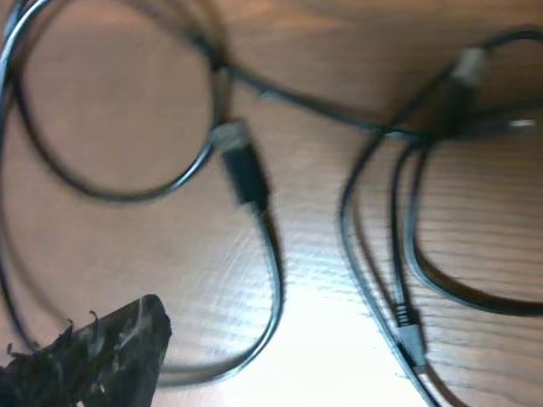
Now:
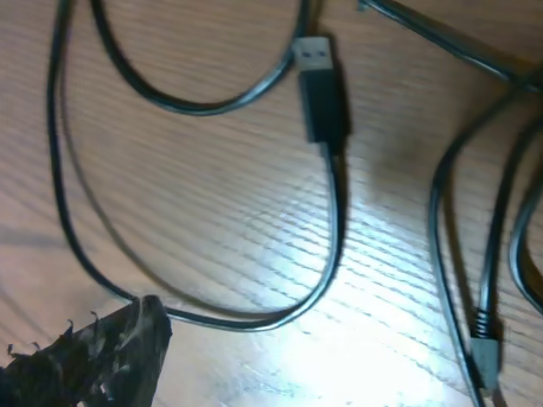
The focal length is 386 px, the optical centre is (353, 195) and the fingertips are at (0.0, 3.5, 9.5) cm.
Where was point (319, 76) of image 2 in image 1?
[238, 152]
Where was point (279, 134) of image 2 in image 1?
[212, 204]
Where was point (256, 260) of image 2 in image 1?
[213, 314]
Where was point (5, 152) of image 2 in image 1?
out of view
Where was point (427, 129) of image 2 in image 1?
[328, 177]
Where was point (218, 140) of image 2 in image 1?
[160, 221]
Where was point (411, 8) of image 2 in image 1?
[300, 91]
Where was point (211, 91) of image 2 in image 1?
[147, 183]
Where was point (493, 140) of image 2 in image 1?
[377, 176]
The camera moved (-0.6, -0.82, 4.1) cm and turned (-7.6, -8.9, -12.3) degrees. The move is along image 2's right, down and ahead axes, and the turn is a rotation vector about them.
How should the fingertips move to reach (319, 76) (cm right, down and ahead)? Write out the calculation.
In image 1: (238, 152)
Lens distortion: small
Without the rotation = (238, 152) rotated by (7.6, 8.9, 12.3) degrees = (315, 84)
Shift in y = 84 − 76 = 8 px, too small to triangulate
Depth ≈ 14.5 cm
Right of the camera = (x − centre x) × depth ÷ focal length = (319 − 353) × 14.5 ÷ 386 = -1.3 cm
Down from the camera = (y − centre y) × depth ÷ focal length = (76 − 195) × 14.5 ÷ 386 = -4.5 cm
Offset = (right, down, depth) − fingertips = (-1.3, -4.5, 14.5) − (0.0, 3.5, 9.5) = (-1.3, -8.0, 5.0) cm
Between the fingers? no
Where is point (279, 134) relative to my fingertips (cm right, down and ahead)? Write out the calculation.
In image 1: (212, 204)
Lens distortion: small
Without the rotation = (212, 204) rotated by (7.6, 8.9, 12.3) degrees = (282, 131)
Shift in x = 282 − 279 = 3 px, too small to triangulate
Depth ≈ 16.3 cm
Right of the camera = (x − centre x) × depth ÷ focal length = (279 − 353) × 16.3 ÷ 386 = -3.1 cm
Down from the camera = (y − centre y) × depth ÷ focal length = (134 − 195) × 16.3 ÷ 386 = -2.6 cm
Offset = (right, down, depth) − fingertips = (-3.1, -2.6, 16.3) − (0.0, 3.5, 9.5) = (-3.1, -6.1, 6.8) cm
Between the fingers? no
